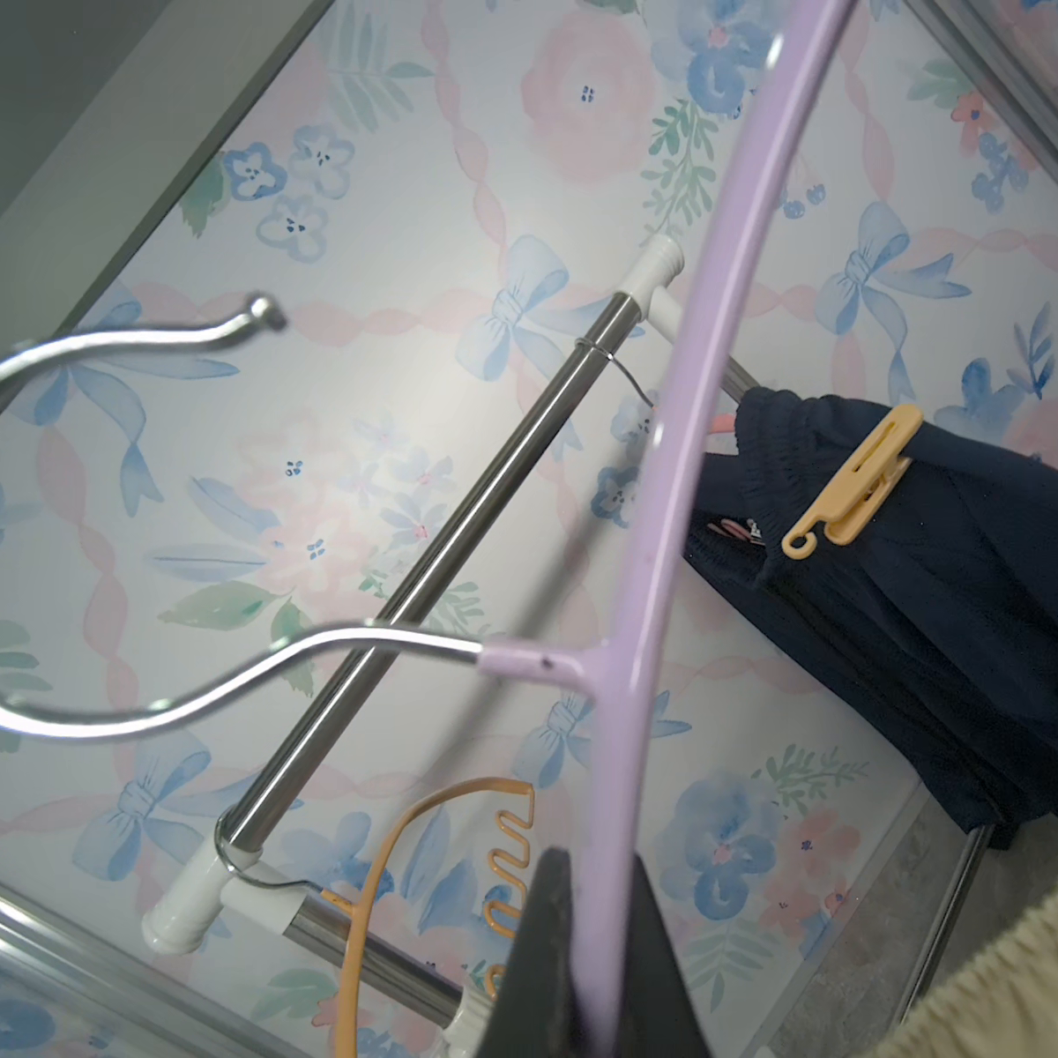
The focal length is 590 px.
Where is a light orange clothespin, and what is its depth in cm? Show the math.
Location: (851, 497)
Endpoints: (803, 558), (921, 412)
Size in the image = √((921 − 803)² + (558 − 412)²) = 188 px
True size ≈ 7.5 cm
Distance from the camera = focal length × true size ÷ size in the image = 590 × 7.5 ÷ 188 = 23.5 cm
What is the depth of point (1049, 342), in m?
0.686
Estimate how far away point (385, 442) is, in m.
0.573
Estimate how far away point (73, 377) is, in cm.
52.5
